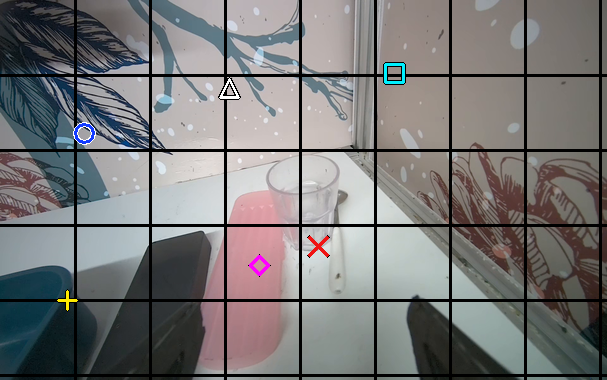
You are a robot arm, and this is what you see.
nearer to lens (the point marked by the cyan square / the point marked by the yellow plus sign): The point marked by the yellow plus sign
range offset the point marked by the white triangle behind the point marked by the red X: 174 mm
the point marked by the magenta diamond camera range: 258 mm
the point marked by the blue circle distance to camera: 415 mm
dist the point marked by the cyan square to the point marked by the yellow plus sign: 512 mm
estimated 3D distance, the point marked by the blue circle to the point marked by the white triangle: 292 mm
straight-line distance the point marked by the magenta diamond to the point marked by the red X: 76 mm
